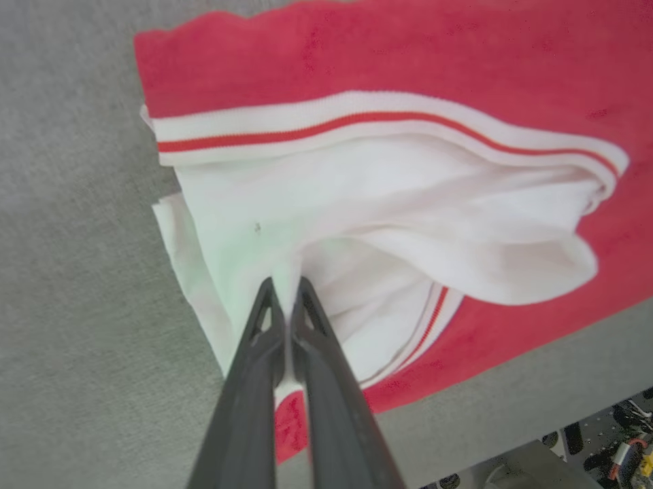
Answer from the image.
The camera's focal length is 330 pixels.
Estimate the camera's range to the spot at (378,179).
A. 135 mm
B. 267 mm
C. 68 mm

A.

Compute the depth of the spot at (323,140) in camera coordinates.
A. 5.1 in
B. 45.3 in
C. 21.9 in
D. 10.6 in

A.

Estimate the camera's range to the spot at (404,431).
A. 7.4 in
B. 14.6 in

A.

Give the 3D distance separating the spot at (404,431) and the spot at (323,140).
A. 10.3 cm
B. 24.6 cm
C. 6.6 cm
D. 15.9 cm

D.

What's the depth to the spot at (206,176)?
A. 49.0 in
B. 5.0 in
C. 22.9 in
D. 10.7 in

B.

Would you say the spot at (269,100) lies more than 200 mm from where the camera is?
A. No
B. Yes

A.

